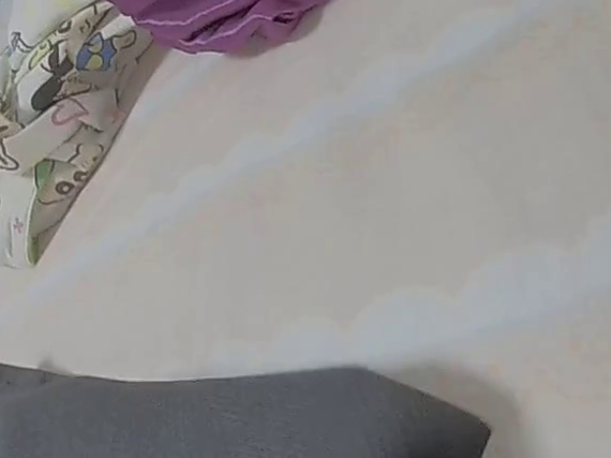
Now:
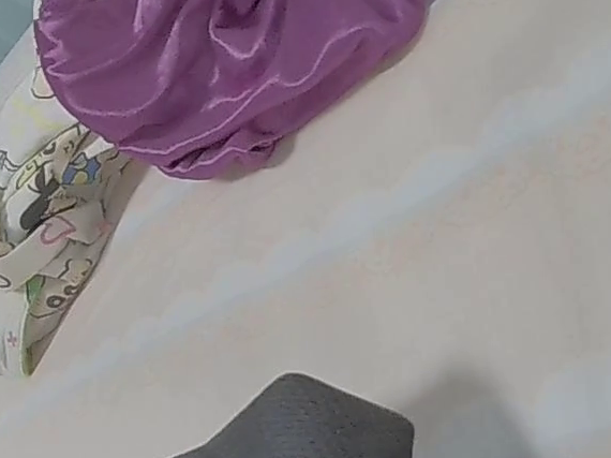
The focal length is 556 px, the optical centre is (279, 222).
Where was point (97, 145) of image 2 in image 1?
[114, 23]
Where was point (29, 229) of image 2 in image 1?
[40, 109]
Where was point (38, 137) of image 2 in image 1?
[53, 16]
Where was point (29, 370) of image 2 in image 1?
[35, 258]
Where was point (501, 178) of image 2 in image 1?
[541, 33]
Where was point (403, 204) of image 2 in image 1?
[435, 62]
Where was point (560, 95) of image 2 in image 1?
out of view
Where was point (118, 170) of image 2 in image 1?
[135, 58]
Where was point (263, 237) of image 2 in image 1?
[283, 106]
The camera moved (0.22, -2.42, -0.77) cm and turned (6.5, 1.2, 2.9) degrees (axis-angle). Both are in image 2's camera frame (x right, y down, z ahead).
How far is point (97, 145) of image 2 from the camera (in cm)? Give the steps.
Match in image 1: (114, 23)
Lens distortion: too large to triangulate
Estimated depth: about 28.7 cm
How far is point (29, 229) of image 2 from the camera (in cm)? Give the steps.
Match in image 1: (40, 109)
Lens distortion: too large to triangulate
Estimated depth: about 28.6 cm
